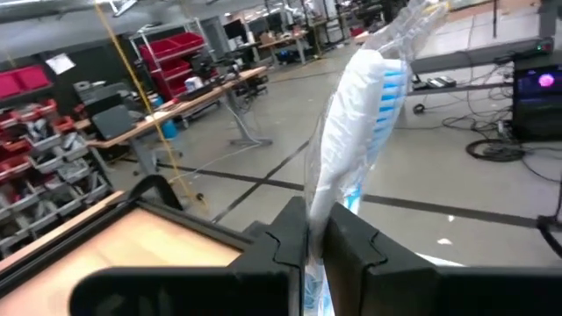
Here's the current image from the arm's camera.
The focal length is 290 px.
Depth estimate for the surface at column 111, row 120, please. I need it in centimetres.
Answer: approximately 195.7 centimetres
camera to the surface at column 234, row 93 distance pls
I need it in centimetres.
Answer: approximately 303.2 centimetres
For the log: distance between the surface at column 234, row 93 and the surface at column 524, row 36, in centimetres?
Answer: approximately 242.8 centimetres
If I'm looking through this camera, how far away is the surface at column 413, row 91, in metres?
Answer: approximately 2.458 metres
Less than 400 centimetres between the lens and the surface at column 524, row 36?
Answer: yes
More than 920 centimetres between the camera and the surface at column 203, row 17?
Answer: no
